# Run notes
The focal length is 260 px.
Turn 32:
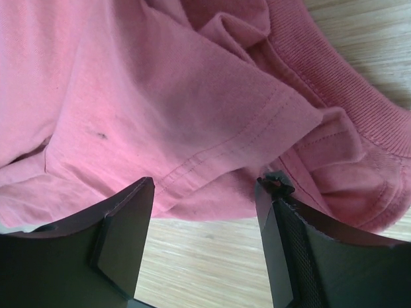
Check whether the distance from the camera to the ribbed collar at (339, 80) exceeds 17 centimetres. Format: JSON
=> {"result": false}
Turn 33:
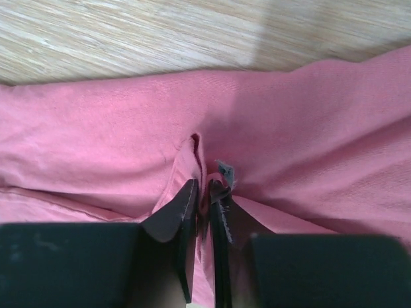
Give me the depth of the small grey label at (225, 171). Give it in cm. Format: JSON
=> {"result_cm": 16}
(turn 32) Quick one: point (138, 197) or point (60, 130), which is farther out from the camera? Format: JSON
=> {"result": "point (60, 130)"}
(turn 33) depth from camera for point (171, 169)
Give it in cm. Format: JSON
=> {"result_cm": 18}
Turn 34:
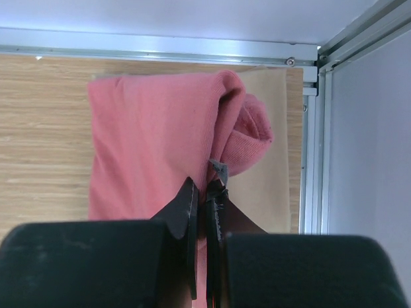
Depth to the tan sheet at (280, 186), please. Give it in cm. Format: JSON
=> {"result_cm": 30}
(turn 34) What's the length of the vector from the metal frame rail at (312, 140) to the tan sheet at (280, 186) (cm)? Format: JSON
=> {"result_cm": 9}
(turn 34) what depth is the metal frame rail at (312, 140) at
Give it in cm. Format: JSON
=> {"result_cm": 35}
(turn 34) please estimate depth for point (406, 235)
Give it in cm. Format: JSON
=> {"result_cm": 23}
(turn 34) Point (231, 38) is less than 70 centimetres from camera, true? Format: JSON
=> {"result": true}
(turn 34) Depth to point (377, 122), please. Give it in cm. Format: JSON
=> {"result_cm": 27}
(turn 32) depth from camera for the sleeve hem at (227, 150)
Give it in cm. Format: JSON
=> {"result_cm": 13}
